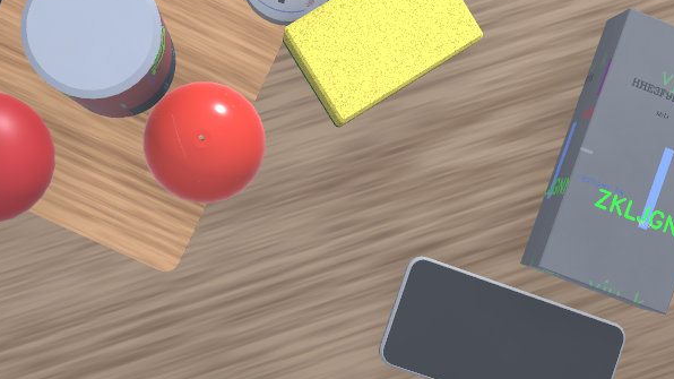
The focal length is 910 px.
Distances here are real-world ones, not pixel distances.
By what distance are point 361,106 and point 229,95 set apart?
3.35 inches

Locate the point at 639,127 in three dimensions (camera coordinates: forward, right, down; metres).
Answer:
(0.587, 0.195, -0.040)

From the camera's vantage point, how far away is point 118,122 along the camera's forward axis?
0.592m

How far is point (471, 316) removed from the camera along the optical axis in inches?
23.86

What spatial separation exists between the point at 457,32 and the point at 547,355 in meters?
0.223

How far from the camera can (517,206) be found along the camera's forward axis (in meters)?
0.619

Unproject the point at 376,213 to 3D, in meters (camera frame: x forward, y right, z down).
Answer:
(0.609, 0.026, 0.016)

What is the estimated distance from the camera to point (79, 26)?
483 millimetres

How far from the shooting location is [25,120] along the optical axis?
0.531m

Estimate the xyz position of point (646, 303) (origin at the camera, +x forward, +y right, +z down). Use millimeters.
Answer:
(585, 199, 73)

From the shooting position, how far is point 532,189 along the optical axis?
24.43 inches

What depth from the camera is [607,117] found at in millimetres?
585

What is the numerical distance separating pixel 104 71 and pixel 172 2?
0.424 feet

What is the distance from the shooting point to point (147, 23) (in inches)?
19.17

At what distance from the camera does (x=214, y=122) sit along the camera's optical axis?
531mm
